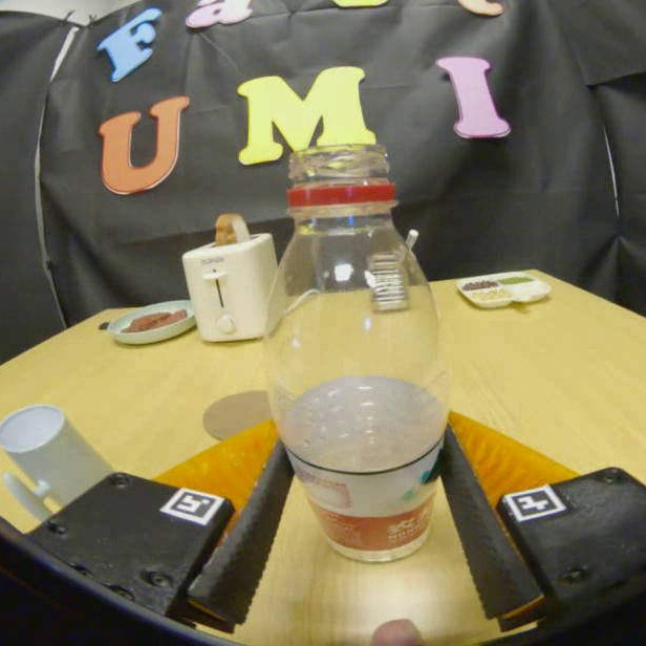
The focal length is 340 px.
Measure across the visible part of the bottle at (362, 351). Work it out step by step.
True span ≈ 5.5 cm
Edge pixels: (265, 364), (437, 342)
Span in pixels = sqrt((437 - 265)^2 + (364 - 342)^2) = 173 px
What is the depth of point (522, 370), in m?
0.343
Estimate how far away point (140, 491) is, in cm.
6.3
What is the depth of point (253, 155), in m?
0.785
